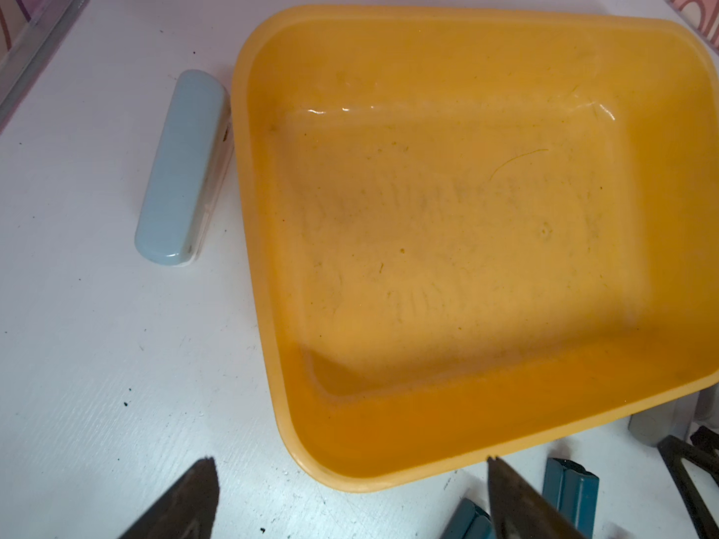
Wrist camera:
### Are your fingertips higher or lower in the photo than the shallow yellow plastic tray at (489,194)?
lower

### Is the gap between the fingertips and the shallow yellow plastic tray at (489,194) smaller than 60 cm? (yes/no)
yes

